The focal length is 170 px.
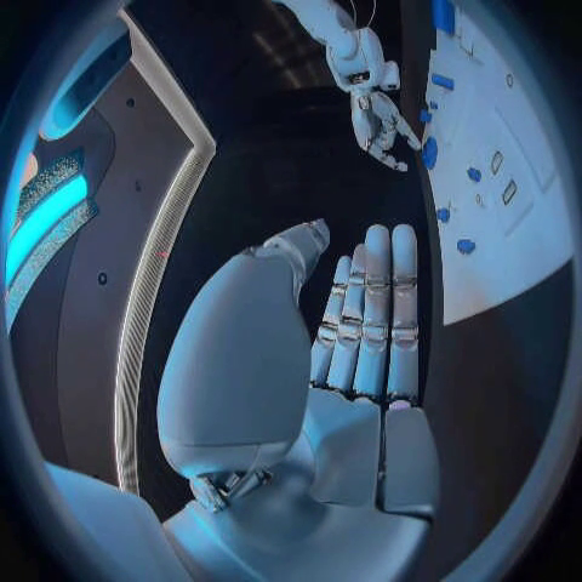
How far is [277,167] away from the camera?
851mm

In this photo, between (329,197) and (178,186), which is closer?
(329,197)

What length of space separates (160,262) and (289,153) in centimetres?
107.9

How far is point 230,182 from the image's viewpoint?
37.97 inches

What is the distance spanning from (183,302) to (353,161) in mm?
1102

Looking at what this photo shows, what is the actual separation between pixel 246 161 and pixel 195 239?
54.2 cm

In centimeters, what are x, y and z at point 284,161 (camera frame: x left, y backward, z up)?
(5.6, -84.5, 60.3)

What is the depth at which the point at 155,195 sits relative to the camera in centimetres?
92.1

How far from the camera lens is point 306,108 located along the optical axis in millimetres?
940

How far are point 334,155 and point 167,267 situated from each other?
4.048 feet

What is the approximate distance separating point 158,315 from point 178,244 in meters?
0.432

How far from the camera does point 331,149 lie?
756 millimetres

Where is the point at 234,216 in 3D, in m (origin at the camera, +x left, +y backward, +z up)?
(0.334, -0.856, 0.338)

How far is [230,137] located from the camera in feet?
3.889

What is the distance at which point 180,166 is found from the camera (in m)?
1.086

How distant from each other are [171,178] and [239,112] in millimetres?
721

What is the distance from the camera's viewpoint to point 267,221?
76.6 centimetres

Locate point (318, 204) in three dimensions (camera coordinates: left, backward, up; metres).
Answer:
(-0.110, -0.699, 0.315)

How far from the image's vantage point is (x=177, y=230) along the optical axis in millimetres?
1056

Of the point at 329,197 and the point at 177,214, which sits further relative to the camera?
the point at 177,214
